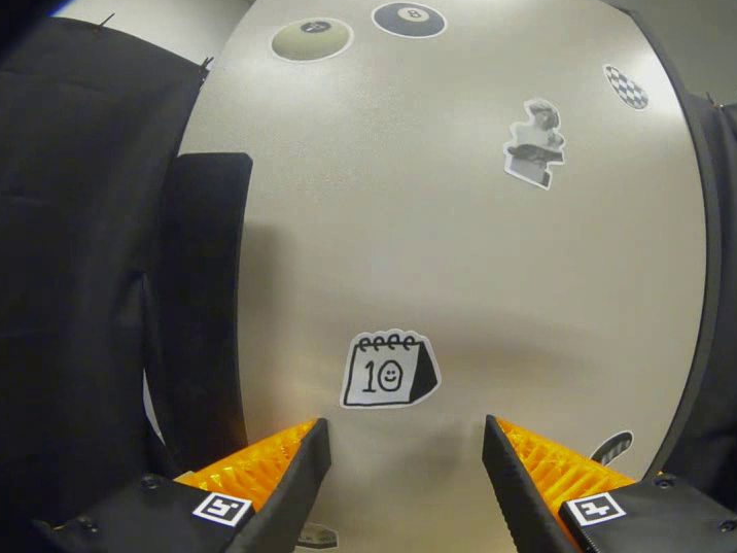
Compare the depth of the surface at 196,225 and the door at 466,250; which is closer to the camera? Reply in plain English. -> That would be the surface at 196,225.
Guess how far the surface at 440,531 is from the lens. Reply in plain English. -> Roughly 147 millimetres from the viewpoint.
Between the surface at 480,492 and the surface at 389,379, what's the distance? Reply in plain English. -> I get 109 millimetres.
